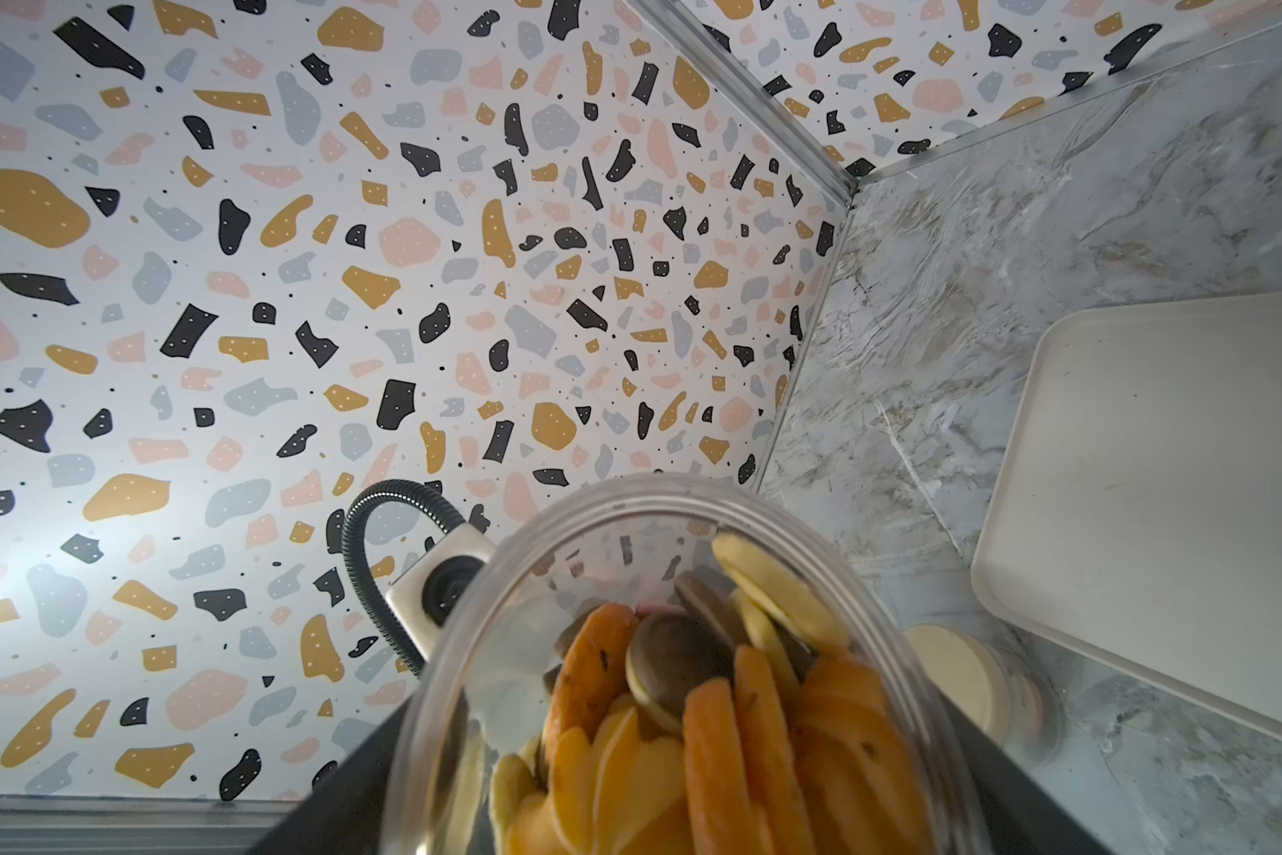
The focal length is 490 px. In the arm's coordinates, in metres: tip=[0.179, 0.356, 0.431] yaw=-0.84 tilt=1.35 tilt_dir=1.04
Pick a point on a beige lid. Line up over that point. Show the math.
Beige lid: pixel (958, 663)
Going straight down, the gripper lands at: (679, 694)
Error right in the image ≈ -0.083 m, after correcting for the viewing angle (in raw pixels, the point is right of the landing spot)
Error up in the image ≈ 0.080 m
Image right, in the arm's axes = (cos(yaw), sin(yaw)) = (cos(-0.84), sin(-0.84)) = (0.667, -0.745)
Image up, in the arm's axes = (-sin(yaw), cos(yaw)) = (0.745, 0.667)
Move = error right × image right + error up × image up = -0.083 × (0.667, -0.745) + 0.080 × (0.745, 0.667) = (0.004, 0.115) m
New position = tip + move = (0.179, 0.356) + (0.004, 0.115) = (0.183, 0.471) m
Length of the move = √(0.004² + 0.115²) = 0.115 m
Lined up to begin with (within 0.02 m)? 0.115 ≥ 0.02, so no
